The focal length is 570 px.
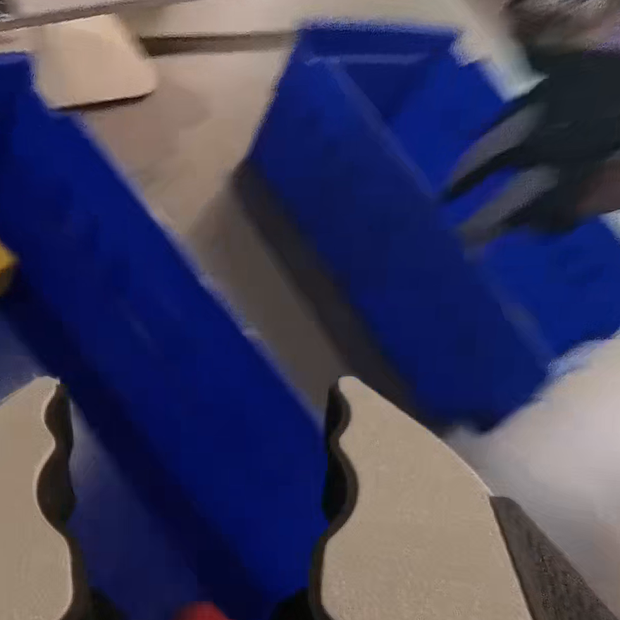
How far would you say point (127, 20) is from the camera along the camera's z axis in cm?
49.7

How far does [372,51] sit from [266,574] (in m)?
0.41

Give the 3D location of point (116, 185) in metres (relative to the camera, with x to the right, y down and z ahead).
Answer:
(-0.089, -0.052, 0.254)

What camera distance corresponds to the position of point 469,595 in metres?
0.07

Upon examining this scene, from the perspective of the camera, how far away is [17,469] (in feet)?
0.28

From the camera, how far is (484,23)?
0.95m

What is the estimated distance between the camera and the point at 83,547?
0.790 feet

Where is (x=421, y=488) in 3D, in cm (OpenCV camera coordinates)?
(1.7, 3.0, 9.3)

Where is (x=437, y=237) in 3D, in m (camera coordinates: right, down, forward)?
(0.072, -0.038, 0.392)

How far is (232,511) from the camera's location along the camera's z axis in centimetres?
28.0

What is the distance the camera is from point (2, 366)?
0.886 ft

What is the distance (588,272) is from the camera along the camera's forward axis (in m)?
0.55

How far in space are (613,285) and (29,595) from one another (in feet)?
1.80

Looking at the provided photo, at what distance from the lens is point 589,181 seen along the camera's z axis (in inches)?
17.08
